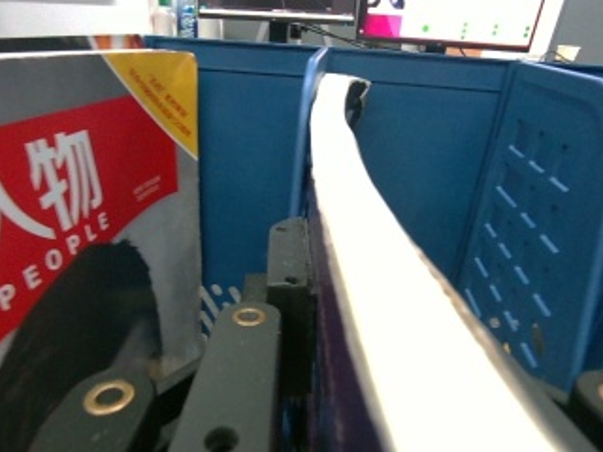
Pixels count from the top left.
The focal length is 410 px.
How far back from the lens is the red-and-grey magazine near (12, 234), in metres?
Somewhere near 0.103 metres.
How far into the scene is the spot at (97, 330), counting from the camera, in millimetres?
I'd say 140 millimetres.
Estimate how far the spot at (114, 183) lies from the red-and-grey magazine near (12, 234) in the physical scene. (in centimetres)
5.1 centimetres
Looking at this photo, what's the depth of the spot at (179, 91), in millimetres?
About 181 millimetres.
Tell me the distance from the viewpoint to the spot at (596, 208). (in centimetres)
The depth is 11.3 centimetres.
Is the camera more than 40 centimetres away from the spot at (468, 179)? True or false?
false
